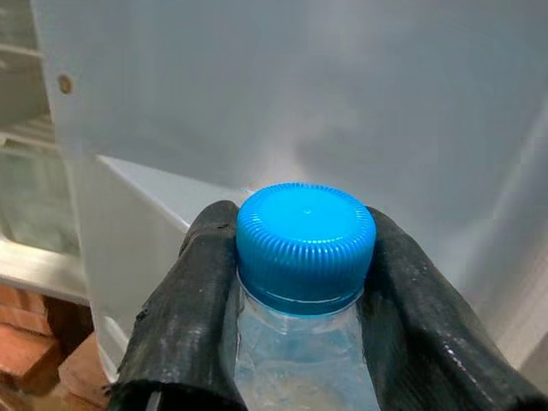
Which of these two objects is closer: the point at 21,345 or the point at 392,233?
the point at 392,233

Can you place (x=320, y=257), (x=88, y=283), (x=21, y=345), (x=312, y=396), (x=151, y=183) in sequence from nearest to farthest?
(x=320, y=257) → (x=312, y=396) → (x=151, y=183) → (x=88, y=283) → (x=21, y=345)

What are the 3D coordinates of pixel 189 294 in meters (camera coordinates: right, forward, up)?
(-0.014, 0.058, -0.016)

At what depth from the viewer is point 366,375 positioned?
0.081m

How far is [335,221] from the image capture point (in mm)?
71

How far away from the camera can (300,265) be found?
0.209 ft

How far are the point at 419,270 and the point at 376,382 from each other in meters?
0.025

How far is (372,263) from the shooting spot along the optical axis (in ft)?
0.241

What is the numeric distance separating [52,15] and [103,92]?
62mm

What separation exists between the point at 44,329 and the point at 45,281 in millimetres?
159

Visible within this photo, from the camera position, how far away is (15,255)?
70.9 cm

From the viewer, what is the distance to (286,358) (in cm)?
8.1

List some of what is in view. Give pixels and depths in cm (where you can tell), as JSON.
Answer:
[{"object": "blue cap", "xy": [306, 247], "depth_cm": 6.4}, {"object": "clear water bottle", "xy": [300, 360]}]

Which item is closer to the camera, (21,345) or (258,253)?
(258,253)

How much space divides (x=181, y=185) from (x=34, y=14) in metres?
0.163

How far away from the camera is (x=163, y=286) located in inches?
2.42

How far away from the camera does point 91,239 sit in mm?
355

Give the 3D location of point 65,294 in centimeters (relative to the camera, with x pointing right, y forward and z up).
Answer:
(-39.4, 65.3, -17.3)
